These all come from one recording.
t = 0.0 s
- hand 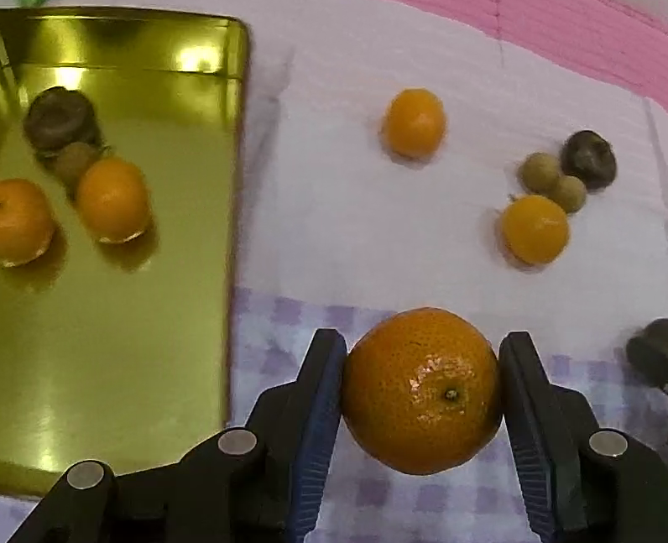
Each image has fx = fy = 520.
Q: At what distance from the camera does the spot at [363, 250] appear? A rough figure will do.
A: Close to 268 mm.
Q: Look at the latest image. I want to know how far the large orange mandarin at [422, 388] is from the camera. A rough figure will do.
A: About 101 mm from the camera.
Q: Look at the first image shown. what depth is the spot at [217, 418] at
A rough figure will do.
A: The depth is 222 mm.
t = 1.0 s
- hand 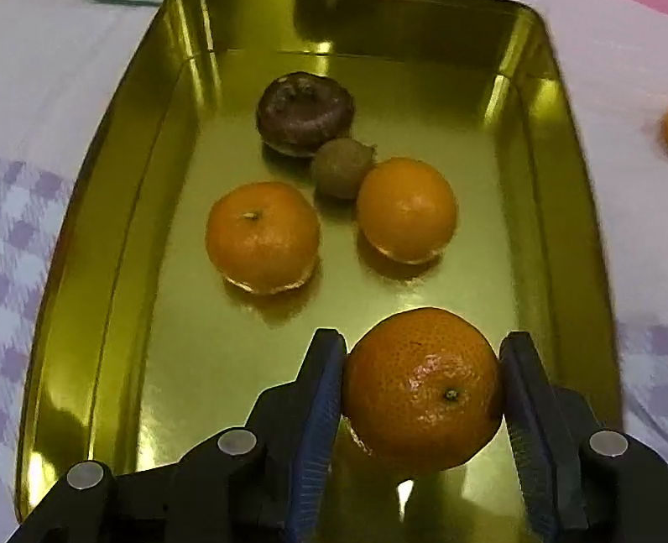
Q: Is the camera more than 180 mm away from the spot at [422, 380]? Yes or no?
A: no
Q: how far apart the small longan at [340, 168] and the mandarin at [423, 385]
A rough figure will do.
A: I'd say 119 mm.
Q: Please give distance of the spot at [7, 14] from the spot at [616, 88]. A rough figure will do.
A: About 404 mm.
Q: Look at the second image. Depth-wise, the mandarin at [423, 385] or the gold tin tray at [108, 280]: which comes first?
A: Looks like the mandarin.
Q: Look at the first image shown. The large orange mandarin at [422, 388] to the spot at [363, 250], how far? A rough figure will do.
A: Around 170 mm, point to point.
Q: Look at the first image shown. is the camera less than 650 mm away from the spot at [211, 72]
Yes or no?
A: yes
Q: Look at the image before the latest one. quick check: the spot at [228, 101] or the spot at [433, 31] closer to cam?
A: The spot at [228, 101], I think.
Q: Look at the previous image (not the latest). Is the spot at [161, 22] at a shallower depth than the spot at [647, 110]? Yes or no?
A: yes
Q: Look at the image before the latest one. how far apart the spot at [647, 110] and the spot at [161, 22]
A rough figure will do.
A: Just about 387 mm.
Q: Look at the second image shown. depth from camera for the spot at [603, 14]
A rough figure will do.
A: It's about 278 mm away.
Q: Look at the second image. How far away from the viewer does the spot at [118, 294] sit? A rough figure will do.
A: Looks like 194 mm.
